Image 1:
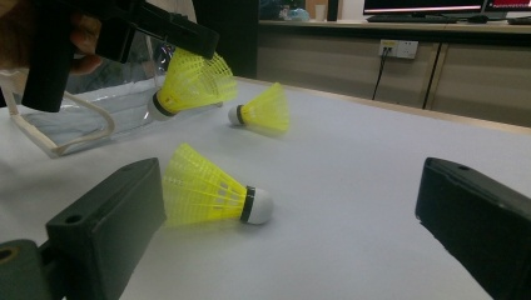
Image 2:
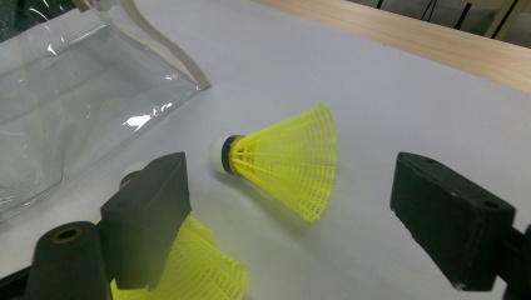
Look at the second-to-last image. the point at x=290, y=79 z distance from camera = 179.4 centimetres.
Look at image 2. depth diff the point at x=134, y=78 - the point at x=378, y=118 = 5.9 centimetres.
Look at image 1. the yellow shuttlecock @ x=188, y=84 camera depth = 23.6 centimetres.
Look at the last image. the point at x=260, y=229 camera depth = 16.5 centimetres.
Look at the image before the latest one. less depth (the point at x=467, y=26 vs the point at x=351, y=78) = The point at x=467, y=26.
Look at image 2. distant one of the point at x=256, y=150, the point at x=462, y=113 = The point at x=462, y=113.
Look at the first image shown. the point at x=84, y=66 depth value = 22.3 centimetres.
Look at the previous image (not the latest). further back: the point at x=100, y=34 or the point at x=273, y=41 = The point at x=273, y=41.
